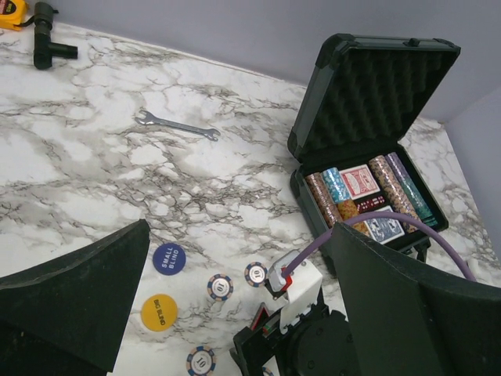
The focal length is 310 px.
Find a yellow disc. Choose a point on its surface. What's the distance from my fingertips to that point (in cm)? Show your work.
Where the fingertips would meet: pixel (239, 230), depth ≈ 14.9 cm
Yellow disc: pixel (159, 313), depth ≈ 41.5 cm
Ahead = object depth − fingertip depth = 41.5 − 14.9 = 26.6 cm
Right of the fingertips ≈ -12.1 cm
Down from the fingertips ≈ 14.7 cm
Distance = √(ahead² + right² + down²) = √(26.6² + (-12.1)² + 14.7²) = 32.7 cm
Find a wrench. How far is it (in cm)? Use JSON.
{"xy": [150, 119], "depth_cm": 54.0}
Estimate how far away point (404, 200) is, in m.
0.641
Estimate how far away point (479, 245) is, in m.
0.747
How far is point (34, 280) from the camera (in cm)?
8.0
